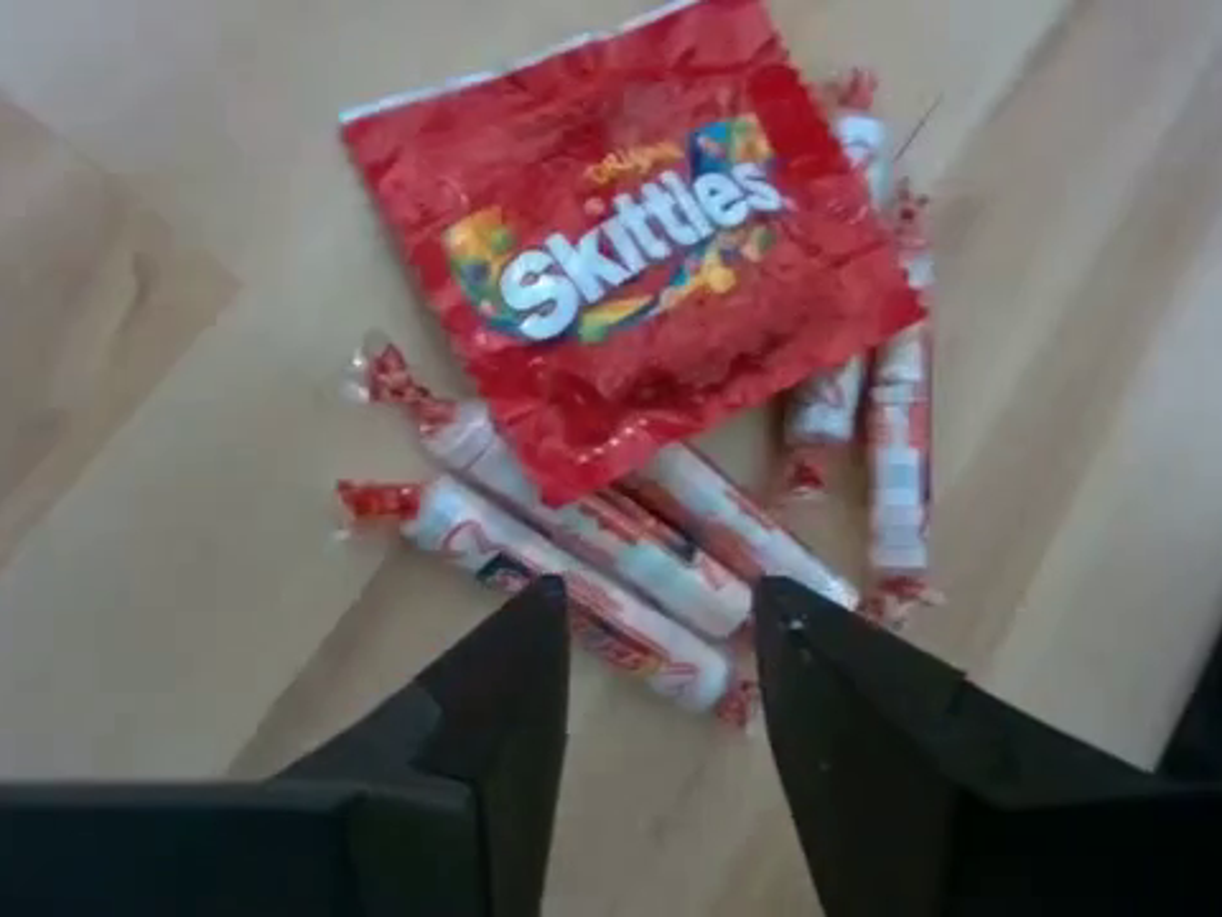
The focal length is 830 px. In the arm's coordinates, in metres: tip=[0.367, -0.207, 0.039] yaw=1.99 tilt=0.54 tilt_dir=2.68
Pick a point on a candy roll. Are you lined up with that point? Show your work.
Candy roll: pixel (449, 520)
Going straight down, the gripper lands at: (554, 573)
Error right in the picture ≈ -0.021 m
Error up in the picture ≈ 0.010 m
Picture right, in the arm's axes = (cos(yaw), sin(yaw)) = (cos(1.99), sin(1.99)) = (-0.407, 0.913)
Picture up, in the arm's axes = (-sin(yaw), cos(yaw)) = (-0.913, -0.407)
Move = error right × picture right + error up × picture up = -0.021 × (-0.407, 0.913) + 0.010 × (-0.913, -0.407) = (-0.001, -0.023) m
Goal = tip + move = (0.367, -0.207) + (-0.001, -0.023) = (0.366, -0.230) m
Distance to move = √((-0.001)² + (-0.023)²) = 0.023 m
Lined up (within 0.02 m)? 0.023 ≥ 0.02, so no
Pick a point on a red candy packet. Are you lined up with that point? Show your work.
Red candy packet: pixel (619, 189)
Going straight down, the gripper lands at: (554, 573)
Error right in the picture ≈ 0.008 m
Error up in the picture ≈ 0.064 m
Picture right, in the arm's axes = (cos(yaw), sin(yaw)) = (cos(1.99), sin(1.99)) = (-0.407, 0.913)
Picture up, in the arm's axes = (-sin(yaw), cos(yaw)) = (-0.913, -0.407)
Move = error right × picture right + error up × picture up = 0.008 × (-0.407, 0.913) + 0.064 × (-0.913, -0.407) = (-0.062, -0.019) m
Goal = tip + move = (0.367, -0.207) + (-0.062, -0.019) = (0.305, -0.226) m
Distance to move = √((-0.062)² + (-0.019)²) = 0.065 m
Lined up (within 0.02 m)? 0.065 ≥ 0.02, so no
